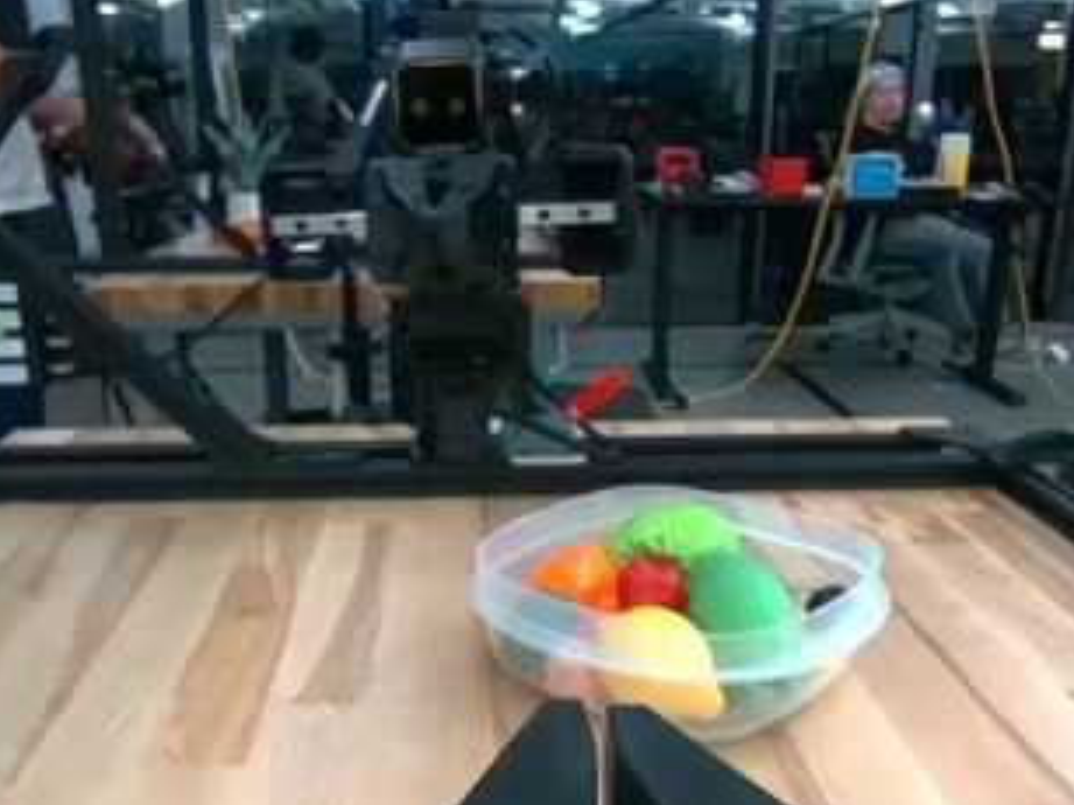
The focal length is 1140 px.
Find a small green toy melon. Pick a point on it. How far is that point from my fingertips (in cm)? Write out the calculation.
Where the fingertips would meet: at (630, 750), depth ≈ 10.9 cm
Small green toy melon: at (680, 530), depth ≈ 53.7 cm
Ahead = object depth − fingertip depth = 53.7 − 10.9 = 42.8 cm
Right of the fingertips ≈ 6.5 cm
Down from the fingertips ≈ -3.1 cm
Total distance = √(ahead² + right² + down²) = √(42.8² + 6.5² + (-3.1)²) = 43.4 cm
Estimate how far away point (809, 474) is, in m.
0.766
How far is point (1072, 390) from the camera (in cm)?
439.9
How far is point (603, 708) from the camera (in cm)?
45.8
